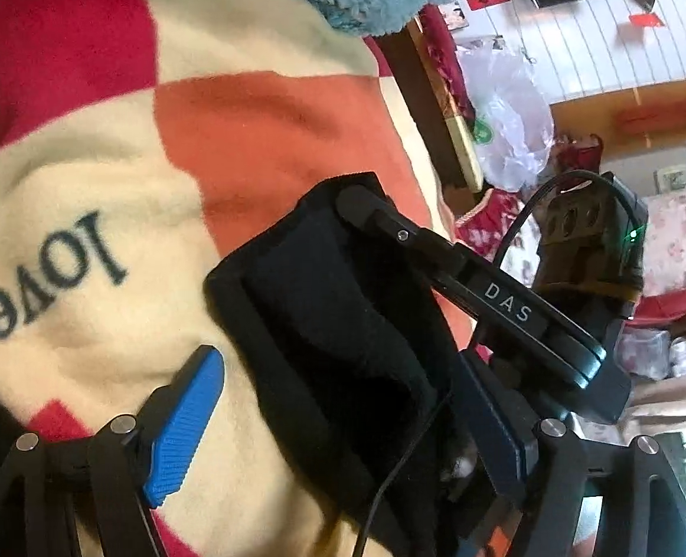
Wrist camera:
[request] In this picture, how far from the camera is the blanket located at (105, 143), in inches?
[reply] 4 in.
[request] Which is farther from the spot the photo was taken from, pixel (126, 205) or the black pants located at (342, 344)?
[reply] The black pants located at (342, 344).
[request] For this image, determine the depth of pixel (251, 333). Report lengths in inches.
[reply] 5 in.
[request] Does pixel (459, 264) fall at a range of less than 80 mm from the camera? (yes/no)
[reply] No.
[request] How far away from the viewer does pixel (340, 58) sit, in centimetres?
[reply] 24 cm.
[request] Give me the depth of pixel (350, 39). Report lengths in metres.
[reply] 0.26 m.
